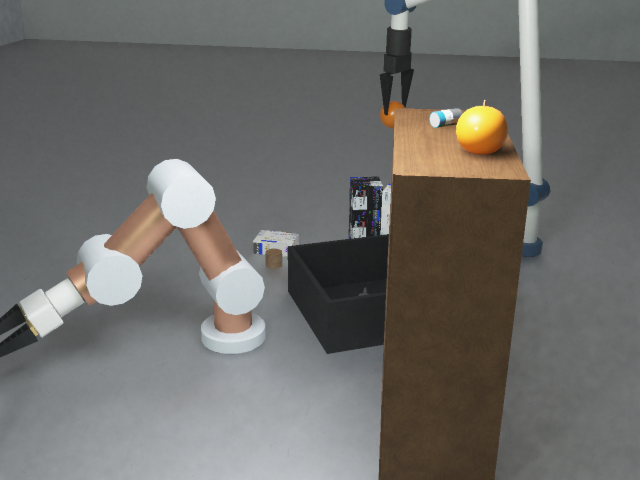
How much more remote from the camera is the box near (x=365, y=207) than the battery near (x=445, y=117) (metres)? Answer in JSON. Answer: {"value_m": 0.77}
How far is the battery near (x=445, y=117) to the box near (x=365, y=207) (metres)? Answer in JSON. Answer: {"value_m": 0.79}
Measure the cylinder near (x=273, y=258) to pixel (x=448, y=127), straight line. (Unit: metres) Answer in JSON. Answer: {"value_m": 0.82}
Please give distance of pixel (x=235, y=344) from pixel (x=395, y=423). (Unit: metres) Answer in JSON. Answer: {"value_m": 0.50}
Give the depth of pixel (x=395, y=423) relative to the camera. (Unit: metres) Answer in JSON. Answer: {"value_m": 1.20}
